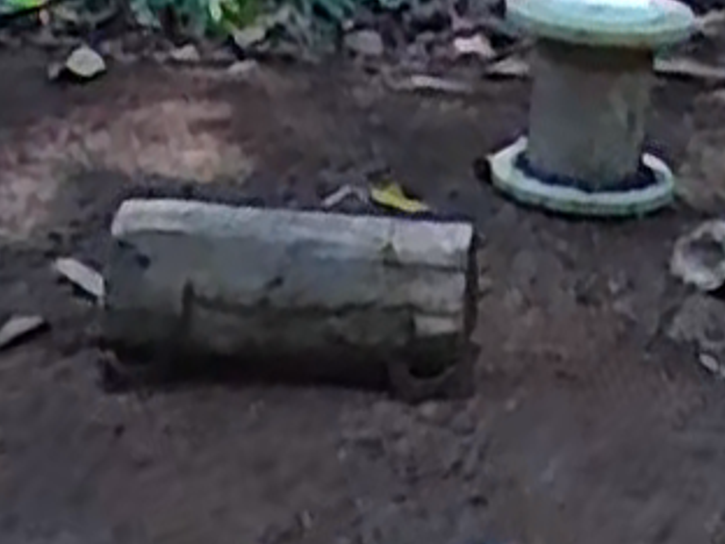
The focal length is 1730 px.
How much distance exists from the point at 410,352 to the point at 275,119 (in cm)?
71.0

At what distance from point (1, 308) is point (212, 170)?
0.42 meters

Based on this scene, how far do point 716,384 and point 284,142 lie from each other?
68.8 cm

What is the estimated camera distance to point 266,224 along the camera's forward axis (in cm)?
135.5

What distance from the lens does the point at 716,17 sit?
253.8cm

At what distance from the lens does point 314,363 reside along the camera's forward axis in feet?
4.30

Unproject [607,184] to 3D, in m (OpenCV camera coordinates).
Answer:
(0.243, -0.086, 1.704)

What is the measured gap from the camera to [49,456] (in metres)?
1.24

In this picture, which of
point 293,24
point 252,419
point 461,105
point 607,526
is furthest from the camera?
point 293,24

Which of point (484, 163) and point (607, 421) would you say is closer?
point (607, 421)

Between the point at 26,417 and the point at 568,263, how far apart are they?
21.25 inches

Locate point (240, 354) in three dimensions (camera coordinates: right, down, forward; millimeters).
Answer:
(-93, 63, 1323)

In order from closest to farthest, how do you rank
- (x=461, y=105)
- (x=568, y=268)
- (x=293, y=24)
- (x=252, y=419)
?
1. (x=252, y=419)
2. (x=568, y=268)
3. (x=461, y=105)
4. (x=293, y=24)

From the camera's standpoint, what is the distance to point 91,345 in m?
1.36

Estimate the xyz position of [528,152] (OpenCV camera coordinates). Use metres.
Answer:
(0.167, -0.121, 1.734)

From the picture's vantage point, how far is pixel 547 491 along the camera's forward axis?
118.7 cm

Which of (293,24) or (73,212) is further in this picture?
(293,24)

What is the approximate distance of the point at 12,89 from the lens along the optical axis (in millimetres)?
2107

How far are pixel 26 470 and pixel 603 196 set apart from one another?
69.1cm

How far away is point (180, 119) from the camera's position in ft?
6.31

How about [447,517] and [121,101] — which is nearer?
[447,517]

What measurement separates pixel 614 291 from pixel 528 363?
0.18 m

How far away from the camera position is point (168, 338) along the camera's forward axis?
52.55 inches
